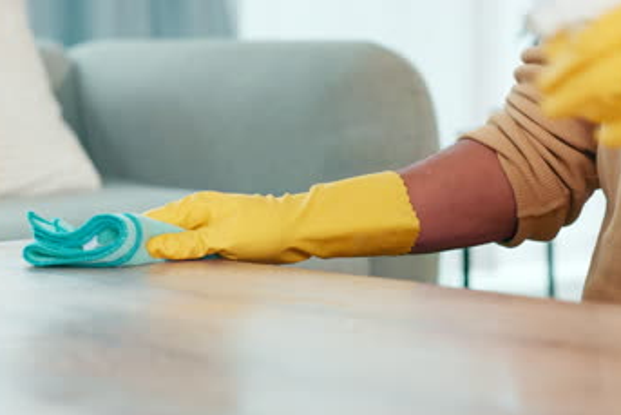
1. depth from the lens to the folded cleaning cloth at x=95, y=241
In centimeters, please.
Approximately 172.9cm.
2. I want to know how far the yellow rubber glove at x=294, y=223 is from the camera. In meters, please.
Approximately 1.838m.
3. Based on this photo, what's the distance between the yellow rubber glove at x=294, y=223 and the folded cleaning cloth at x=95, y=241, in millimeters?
Approximately 221mm.
